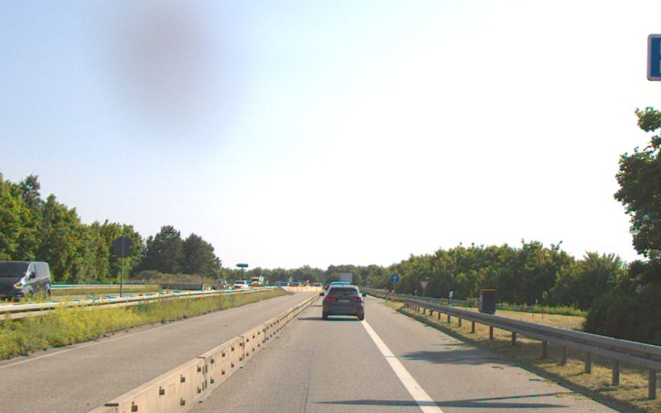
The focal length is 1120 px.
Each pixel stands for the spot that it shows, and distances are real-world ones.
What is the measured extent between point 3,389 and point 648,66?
11.4 metres

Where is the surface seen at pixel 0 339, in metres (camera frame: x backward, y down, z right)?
(-21.77, 2.46, -6.39)

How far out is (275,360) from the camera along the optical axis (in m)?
23.0

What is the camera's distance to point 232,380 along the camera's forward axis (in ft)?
59.8

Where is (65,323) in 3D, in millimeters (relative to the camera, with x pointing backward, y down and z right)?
(-27634, 2746, -6524)

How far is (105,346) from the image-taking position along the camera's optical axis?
1057 inches

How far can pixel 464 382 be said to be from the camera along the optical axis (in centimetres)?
1816

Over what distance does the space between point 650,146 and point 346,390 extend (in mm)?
20818

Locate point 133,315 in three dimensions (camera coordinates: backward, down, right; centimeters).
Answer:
(-3850, 359, -677)

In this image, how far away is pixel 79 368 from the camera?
20.2 metres

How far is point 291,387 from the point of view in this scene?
1704 centimetres

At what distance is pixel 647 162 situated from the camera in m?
34.7

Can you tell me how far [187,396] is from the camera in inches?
505

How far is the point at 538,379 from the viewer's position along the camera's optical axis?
1874 centimetres
